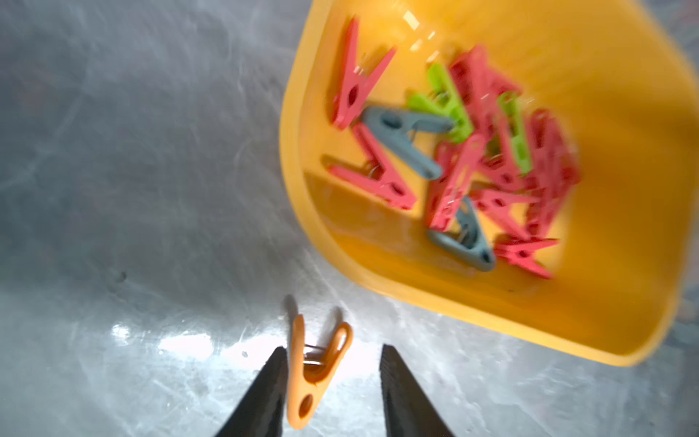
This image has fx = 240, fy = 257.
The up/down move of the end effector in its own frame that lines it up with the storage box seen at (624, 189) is 0.031 m up.
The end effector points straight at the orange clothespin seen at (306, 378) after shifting 0.017 m to the left and 0.044 m down.
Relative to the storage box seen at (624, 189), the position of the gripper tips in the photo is lower.
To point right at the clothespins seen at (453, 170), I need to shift 0.070 m to the right and 0.046 m up.
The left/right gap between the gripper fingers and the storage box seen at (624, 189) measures 0.191 m to the right.
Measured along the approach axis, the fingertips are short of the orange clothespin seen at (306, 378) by 0.020 m.
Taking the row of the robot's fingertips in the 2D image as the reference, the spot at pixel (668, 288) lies above it.
